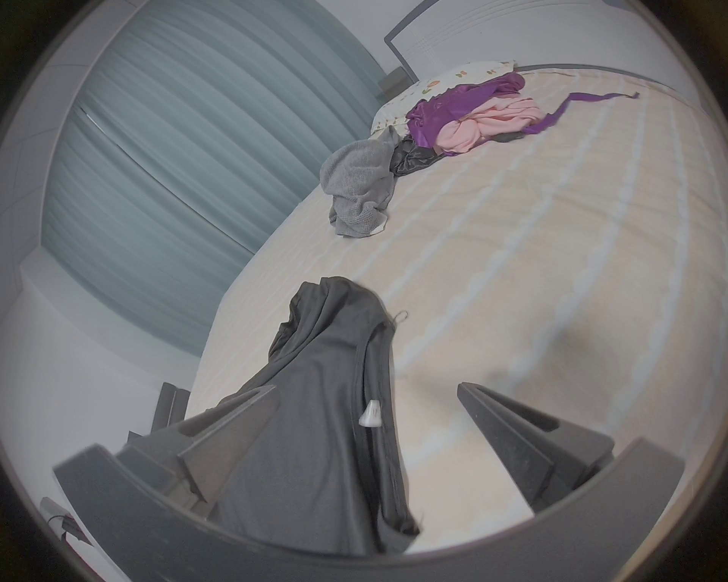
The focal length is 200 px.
The 3D distance between the spot at pixel <411, 189> and the spot at pixel <498, 170> comes to 155 mm.
The 3D distance between the spot at pixel <366, 221> and the spot at pixel <259, 201> comes to 1348 mm.
The range from the camera to the spot at pixel <366, 221> is 306 mm.
Taking depth into account, the spot at pixel <383, 377> and the spot at pixel <542, 287> are 159 mm apart.
From the viewpoint of this photo, the spot at pixel <542, 287> is 125 mm away.
The z-distance from the camera to the spot at pixel <284, 337> is 303 mm.
